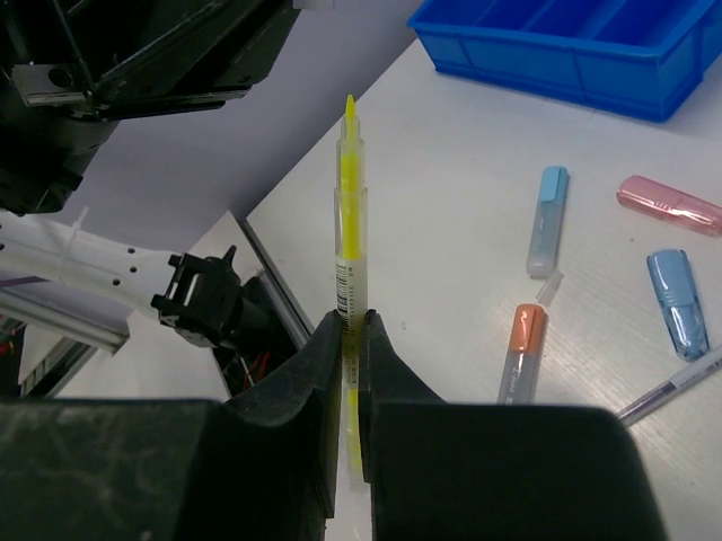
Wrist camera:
I need the width of the blue marker at pixel (548, 220). Use centimetres. No need to be exact. Format: JSON
Answer: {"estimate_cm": 3}
Please estimate how far the yellow pen at pixel (351, 203) lies from the orange marker at pixel (521, 349). Use centimetres. No need to be exact. Format: JSON
Answer: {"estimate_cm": 28}
Measure how far the pink marker at pixel (668, 205) and the blue marker at pixel (548, 220) are from each other. Use centimetres. No need to be exact. Format: JSON
Answer: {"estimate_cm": 9}
which of the pink marker at pixel (668, 205) and the blue marker at pixel (548, 220) does the camera see from farther away
Format: JSON
Answer: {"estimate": "blue marker"}
